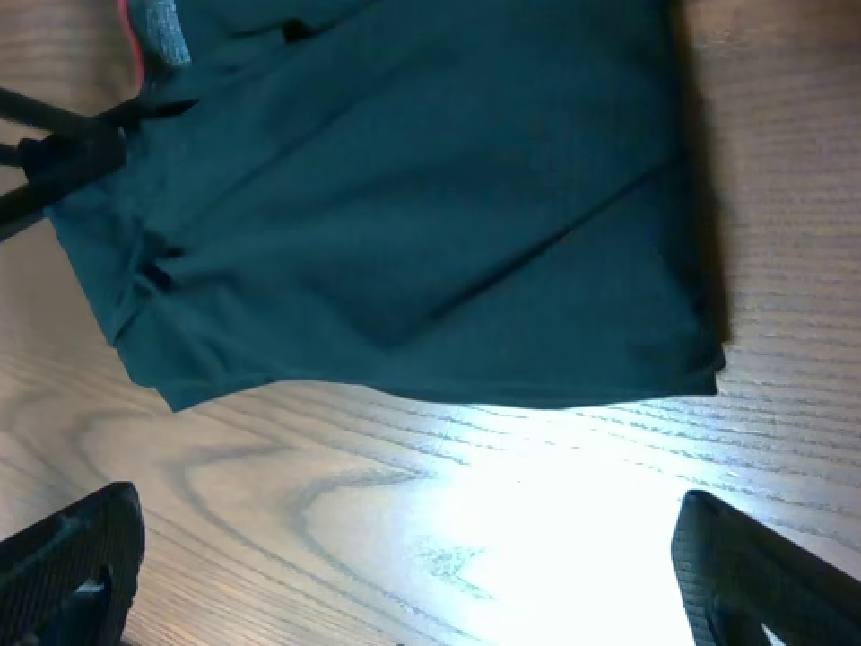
Input: how should the end effector move to reach the pants located at x=415, y=198, relative to itself
Output: right 0.001 metres; up 0.015 metres; forward 0.176 metres
